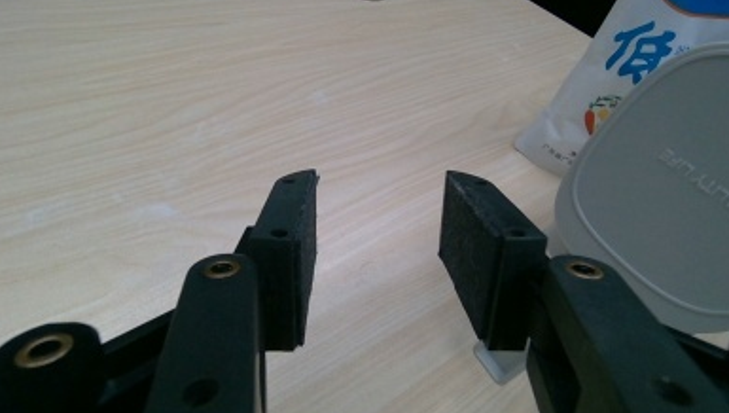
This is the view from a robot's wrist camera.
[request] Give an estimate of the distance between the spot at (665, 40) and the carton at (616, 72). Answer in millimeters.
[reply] 32
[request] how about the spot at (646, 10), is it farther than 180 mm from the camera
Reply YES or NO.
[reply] YES
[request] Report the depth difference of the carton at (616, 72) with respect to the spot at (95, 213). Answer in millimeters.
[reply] 39
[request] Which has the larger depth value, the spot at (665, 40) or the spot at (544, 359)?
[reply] spot at (665, 40)
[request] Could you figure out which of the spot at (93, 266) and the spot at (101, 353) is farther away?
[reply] spot at (93, 266)
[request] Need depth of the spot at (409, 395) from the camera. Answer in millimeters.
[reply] 212
